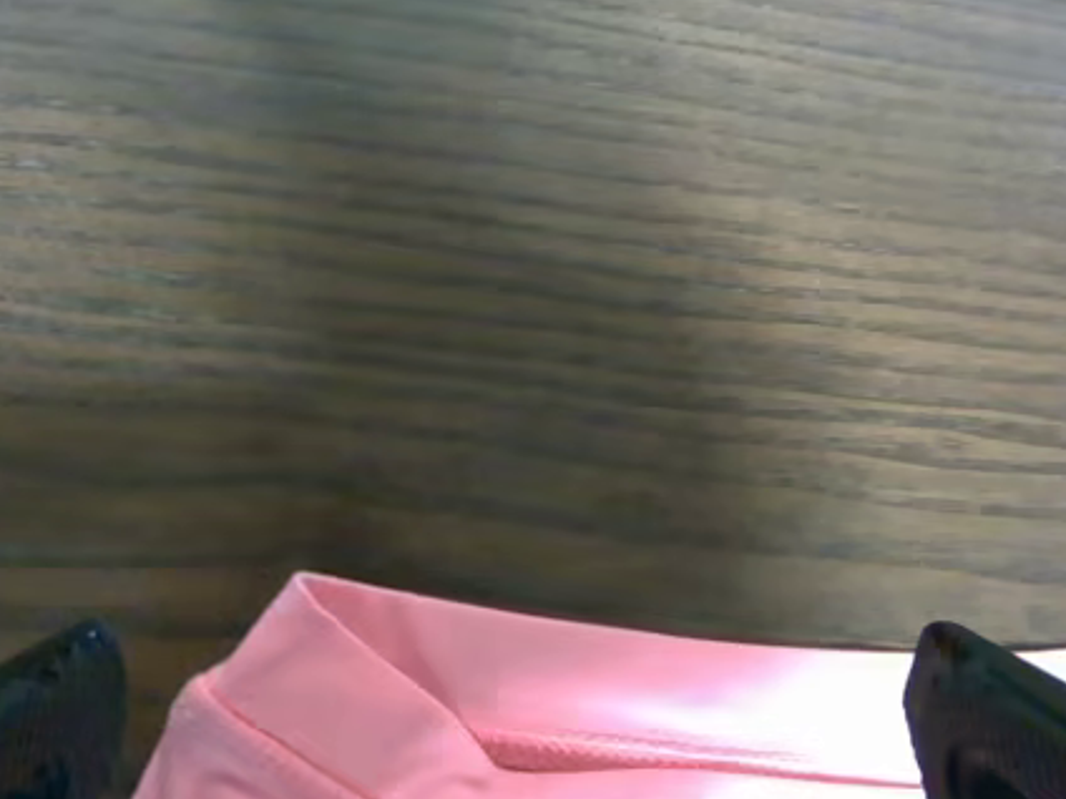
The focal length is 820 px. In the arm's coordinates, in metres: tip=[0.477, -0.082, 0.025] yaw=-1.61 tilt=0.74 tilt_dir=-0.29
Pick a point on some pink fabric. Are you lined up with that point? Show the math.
Pink fabric: at (401, 707)
Where the gripper would land if lowered straight down: (449, 648)
Offset right in the picture ≈ -0.007 m
Offset up in the picture ≈ -0.009 m
Picture right, in the arm's axes = (cos(yaw), sin(yaw)) = (cos(-1.61), sin(-1.61)) = (-0.039, -0.999)
Picture up, in the arm's axes = (-sin(yaw), cos(yaw)) = (0.999, -0.039)
Move = offset right × picture right + offset up × picture up = -0.007 × (-0.039, -0.999) + (-0.009) × (0.999, -0.039) = (-0.009, 0.007) m
Goal = tip + move = (0.477, -0.082) + (-0.009, 0.007) = (0.468, -0.075) m
Distance to move = √((-0.009)² + 0.007²) = 0.011 m
Lined up (within 0.02 m)? 0.011 < 0.02, so yes
